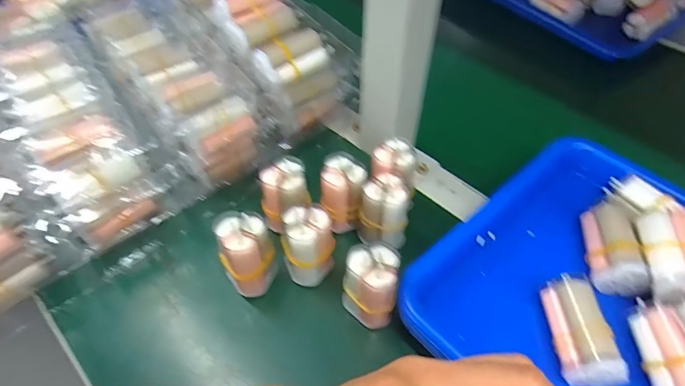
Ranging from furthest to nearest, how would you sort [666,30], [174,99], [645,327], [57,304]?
[666,30], [174,99], [57,304], [645,327]

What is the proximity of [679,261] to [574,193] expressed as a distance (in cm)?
10.0

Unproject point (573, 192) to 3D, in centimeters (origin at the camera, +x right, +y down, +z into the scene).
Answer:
(19.8, 0.0, 37.4)

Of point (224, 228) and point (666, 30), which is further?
point (666, 30)

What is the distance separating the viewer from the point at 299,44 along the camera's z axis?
37.3 cm

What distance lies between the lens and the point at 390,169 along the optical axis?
35.1 centimetres

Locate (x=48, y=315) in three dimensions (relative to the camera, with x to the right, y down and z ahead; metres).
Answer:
(-0.222, 0.093, 0.329)

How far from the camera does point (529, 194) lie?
0.366 metres

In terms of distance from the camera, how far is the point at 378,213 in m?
0.333

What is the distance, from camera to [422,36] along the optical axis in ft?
1.098

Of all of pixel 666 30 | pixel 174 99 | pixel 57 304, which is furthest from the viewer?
pixel 666 30

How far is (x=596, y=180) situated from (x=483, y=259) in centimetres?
12.5

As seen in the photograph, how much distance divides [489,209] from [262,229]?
18.3 centimetres

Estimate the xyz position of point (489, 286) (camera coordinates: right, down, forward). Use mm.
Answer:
(113, 72, 334)

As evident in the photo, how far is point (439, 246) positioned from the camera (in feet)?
1.071

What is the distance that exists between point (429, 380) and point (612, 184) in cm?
28.5

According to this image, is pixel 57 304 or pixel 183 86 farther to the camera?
pixel 183 86

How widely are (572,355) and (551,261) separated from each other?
0.320 feet

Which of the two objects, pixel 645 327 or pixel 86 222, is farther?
pixel 86 222

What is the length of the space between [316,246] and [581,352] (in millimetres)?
183

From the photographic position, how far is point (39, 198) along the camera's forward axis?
30.7 centimetres

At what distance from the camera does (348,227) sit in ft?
1.228

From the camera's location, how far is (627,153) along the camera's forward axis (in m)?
0.674
